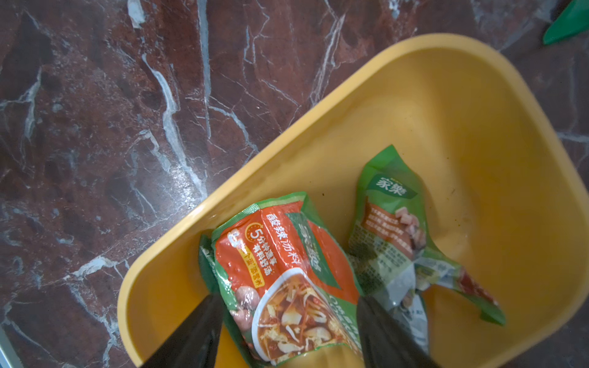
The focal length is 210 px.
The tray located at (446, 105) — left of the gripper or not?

No

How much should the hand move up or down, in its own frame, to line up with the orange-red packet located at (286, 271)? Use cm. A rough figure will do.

4 centimetres down

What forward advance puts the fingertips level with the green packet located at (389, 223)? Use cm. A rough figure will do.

~4 centimetres

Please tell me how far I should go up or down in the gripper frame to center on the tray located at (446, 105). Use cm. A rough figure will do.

7 centimetres up

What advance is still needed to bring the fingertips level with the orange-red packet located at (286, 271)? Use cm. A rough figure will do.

~5 centimetres

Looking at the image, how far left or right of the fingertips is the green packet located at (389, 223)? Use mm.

62 millimetres to the right

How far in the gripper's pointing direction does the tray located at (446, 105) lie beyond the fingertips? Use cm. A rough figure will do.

~7 centimetres

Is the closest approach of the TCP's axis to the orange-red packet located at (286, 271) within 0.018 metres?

No

